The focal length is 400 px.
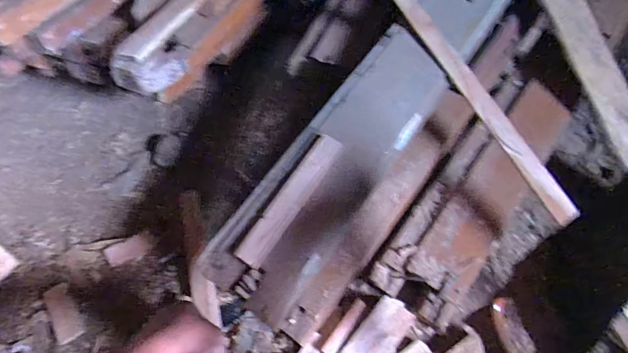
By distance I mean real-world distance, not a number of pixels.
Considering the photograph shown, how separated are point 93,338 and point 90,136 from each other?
0.44 m

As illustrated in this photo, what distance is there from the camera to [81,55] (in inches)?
28.91

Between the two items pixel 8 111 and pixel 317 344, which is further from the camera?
pixel 8 111

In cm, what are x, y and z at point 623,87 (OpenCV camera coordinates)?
(53.5, -15.5, 69.1)

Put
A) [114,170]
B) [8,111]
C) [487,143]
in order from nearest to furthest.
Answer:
1. [487,143]
2. [114,170]
3. [8,111]

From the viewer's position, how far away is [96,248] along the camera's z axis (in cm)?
69.2

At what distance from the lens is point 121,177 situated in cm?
76.4

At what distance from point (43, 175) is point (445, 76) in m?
0.77

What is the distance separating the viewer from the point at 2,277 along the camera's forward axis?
623 mm

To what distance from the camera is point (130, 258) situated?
2.225ft

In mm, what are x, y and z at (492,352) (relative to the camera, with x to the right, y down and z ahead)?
(219, 215, 489)

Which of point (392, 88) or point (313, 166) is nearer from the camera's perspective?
point (313, 166)

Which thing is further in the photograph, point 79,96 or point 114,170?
point 79,96

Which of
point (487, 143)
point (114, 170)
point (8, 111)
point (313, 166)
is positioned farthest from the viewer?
point (8, 111)

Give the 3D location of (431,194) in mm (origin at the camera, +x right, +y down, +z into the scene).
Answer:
(203, 32, 690)

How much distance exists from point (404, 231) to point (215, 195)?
1.153 feet

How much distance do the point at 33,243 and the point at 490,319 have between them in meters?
0.73

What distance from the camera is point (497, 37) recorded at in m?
0.77

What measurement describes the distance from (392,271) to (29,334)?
1.843 ft

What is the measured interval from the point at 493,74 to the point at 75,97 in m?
0.89

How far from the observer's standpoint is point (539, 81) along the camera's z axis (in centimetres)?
72.8

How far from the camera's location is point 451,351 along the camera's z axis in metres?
0.59

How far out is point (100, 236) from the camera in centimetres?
70.5
